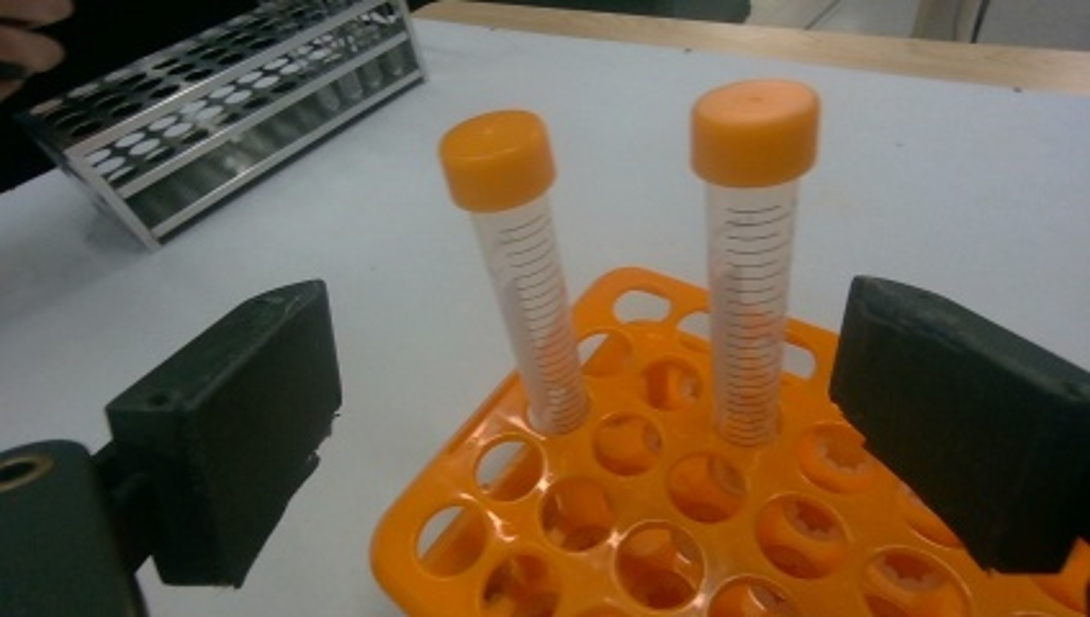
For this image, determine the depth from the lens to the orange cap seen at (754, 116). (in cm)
~9.1 cm
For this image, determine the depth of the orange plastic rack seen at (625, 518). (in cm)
~13.2 cm
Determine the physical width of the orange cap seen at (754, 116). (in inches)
~0.8 in
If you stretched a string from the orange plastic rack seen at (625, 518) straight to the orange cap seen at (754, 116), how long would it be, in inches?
~3.6 in
